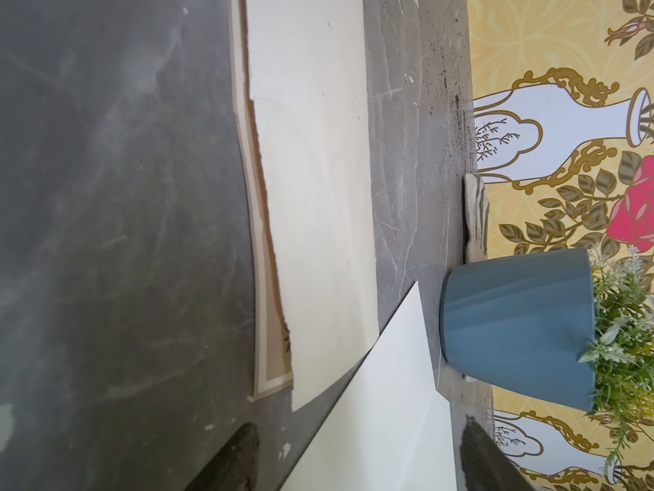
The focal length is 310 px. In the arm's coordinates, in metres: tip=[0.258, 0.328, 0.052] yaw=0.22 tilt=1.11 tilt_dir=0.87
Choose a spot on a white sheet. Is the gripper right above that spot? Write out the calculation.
White sheet: at (371, 479)
Where the gripper would land: (259, 410)
Error right in the picture ~ 0.093 m
Error up in the picture ~ -0.064 m
Picture right, in the arm's axes = (cos(yaw), sin(yaw)) = (cos(0.22), sin(0.22)) = (0.976, 0.218)
Picture up, in the arm's axes = (-sin(yaw), cos(yaw)) = (-0.218, 0.976)
Move = error right * picture right + error up * picture up = 0.093 * (0.976, 0.218) + (-0.064) * (-0.218, 0.976) = (0.105, -0.042) m
Target = tip + move = (0.258, 0.328) + (0.105, -0.042) = (0.363, 0.286) m
Distance to move = sqrt(0.105**2 + (-0.042)**2) = 0.113 m
Lined up (within 0.02 m)? 0.113 >= 0.02, so no
